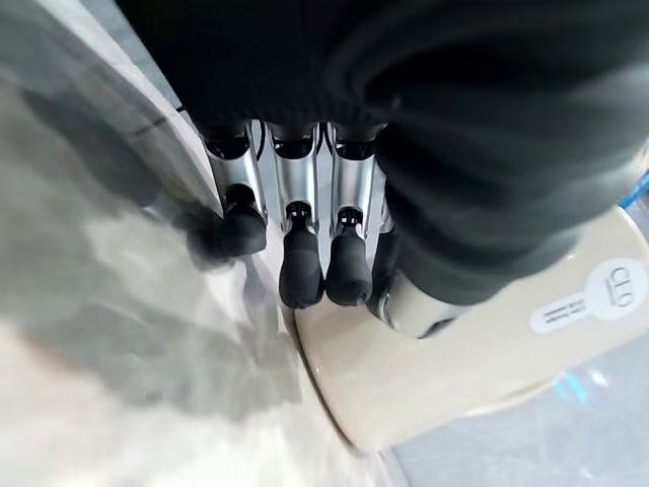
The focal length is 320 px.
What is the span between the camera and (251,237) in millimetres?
121

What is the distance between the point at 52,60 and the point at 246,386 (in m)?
0.102

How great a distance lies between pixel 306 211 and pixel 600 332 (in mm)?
141

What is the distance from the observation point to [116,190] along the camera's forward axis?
0.260 feet

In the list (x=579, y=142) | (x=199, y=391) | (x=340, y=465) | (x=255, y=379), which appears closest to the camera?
(x=579, y=142)

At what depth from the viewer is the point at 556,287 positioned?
13.8 centimetres

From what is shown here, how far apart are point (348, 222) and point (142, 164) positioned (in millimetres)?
77

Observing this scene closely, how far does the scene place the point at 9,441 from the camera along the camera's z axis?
0.112 feet

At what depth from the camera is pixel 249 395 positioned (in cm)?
9.2

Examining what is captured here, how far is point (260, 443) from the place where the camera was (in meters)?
0.084

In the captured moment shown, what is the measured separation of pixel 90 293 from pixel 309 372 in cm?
12.4

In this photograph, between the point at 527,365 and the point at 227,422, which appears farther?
the point at 527,365

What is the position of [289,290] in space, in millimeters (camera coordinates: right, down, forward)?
(-16, 12, 121)

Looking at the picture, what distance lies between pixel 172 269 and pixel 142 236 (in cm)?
1.1

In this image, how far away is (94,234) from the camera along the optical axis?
0.064 metres

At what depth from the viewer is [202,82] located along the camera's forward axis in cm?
7.0

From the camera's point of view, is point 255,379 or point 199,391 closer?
point 199,391

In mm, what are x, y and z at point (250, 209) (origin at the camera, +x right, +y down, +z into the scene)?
(-33, -21, 129)

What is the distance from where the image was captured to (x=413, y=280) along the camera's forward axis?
3.36 inches

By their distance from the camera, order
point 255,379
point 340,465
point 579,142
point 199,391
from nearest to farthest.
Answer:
point 579,142
point 199,391
point 255,379
point 340,465

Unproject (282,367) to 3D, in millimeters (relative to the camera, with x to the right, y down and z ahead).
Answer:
(-20, 44, 130)

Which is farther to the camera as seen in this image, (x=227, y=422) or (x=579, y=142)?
(x=227, y=422)

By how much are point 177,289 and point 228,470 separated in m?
0.044
